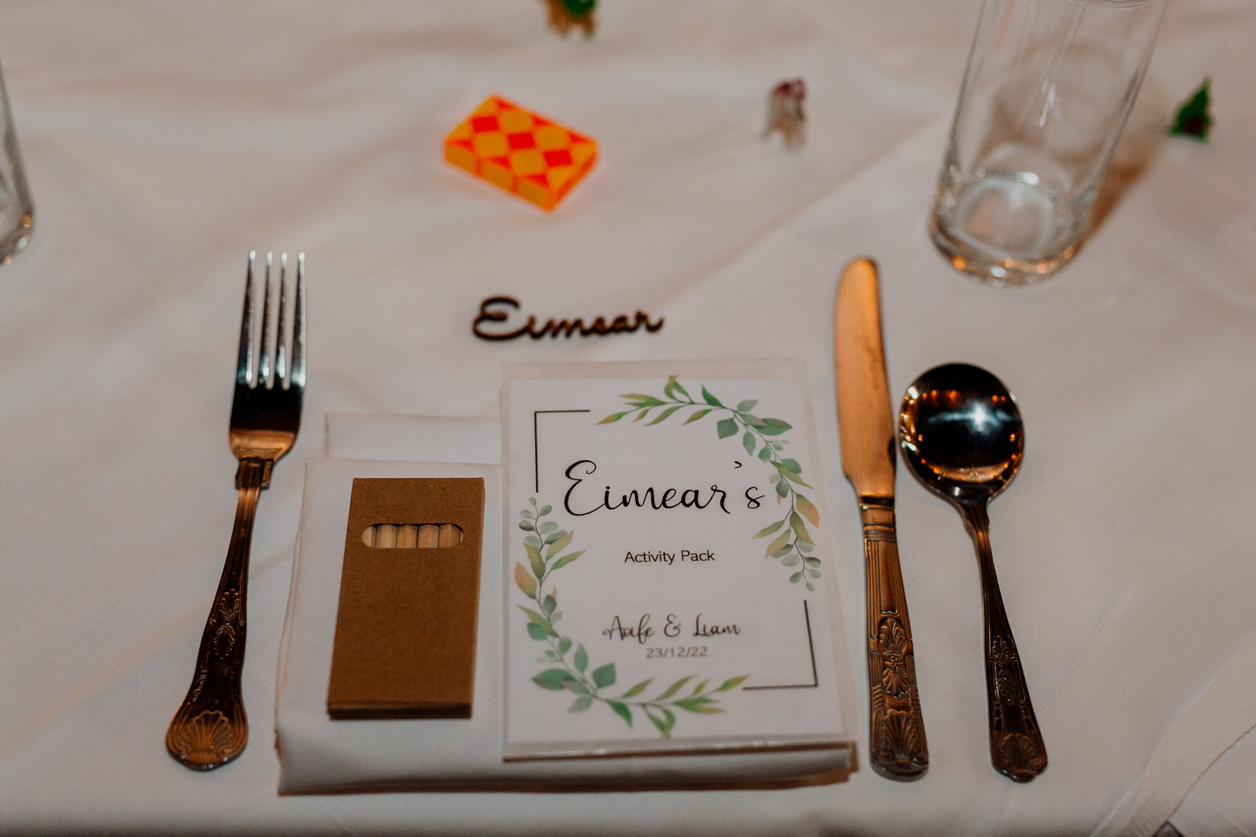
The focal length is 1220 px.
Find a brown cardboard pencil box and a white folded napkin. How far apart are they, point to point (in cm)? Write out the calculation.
Brown cardboard pencil box: at (407, 600), depth ≈ 39.0 cm
White folded napkin: at (441, 741), depth ≈ 37.5 cm
Offset in the image plane ≈ 4.3 cm
Depth offset = 39.0 - 37.5 = 1.5 cm
Distance = √(offset in the image plane² + depth offset²) = √(4.3² + 1.5²) = 4.6 cm
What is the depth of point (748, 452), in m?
0.441
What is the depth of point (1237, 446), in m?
0.481
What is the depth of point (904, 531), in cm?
44.6
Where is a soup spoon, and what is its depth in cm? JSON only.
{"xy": [966, 477], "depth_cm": 45.2}
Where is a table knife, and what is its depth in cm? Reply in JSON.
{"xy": [879, 526], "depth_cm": 43.8}
